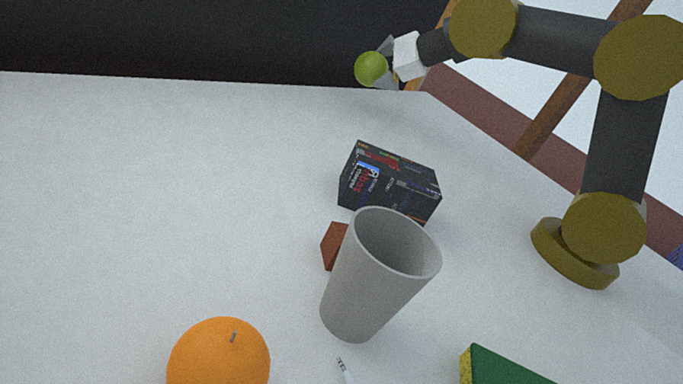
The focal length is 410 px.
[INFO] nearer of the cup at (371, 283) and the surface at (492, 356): cup at (371, 283)
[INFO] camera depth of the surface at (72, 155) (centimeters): 42.7
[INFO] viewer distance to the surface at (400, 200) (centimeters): 54.0
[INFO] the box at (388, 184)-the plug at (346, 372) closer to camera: plug
